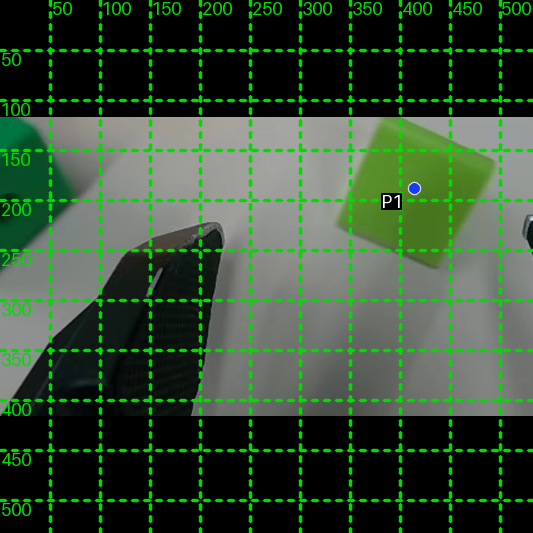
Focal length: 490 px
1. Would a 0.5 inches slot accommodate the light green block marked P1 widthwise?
no
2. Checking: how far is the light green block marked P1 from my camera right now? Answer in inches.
4.4 inches
